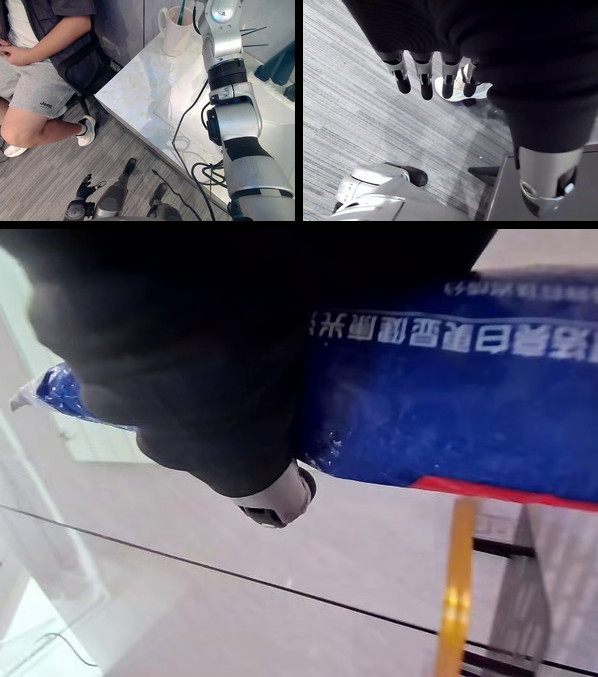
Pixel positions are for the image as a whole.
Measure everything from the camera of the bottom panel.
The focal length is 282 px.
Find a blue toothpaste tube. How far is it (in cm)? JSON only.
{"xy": [449, 407], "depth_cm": 6.3}
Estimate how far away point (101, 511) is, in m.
0.57
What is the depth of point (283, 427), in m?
0.07
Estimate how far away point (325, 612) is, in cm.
38.8
